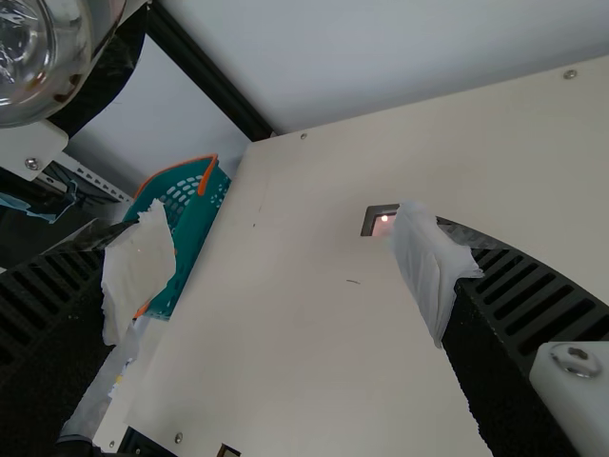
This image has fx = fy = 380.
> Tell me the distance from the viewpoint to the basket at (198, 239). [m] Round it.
About 0.76 meters from the camera.
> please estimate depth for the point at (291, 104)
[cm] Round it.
77 centimeters from the camera.
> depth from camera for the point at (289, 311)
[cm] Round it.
It's about 54 centimeters away.
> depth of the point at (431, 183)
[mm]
It's 509 millimeters away.
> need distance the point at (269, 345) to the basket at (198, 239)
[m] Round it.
I'd say 0.32 meters.
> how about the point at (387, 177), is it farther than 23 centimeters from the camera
Yes.
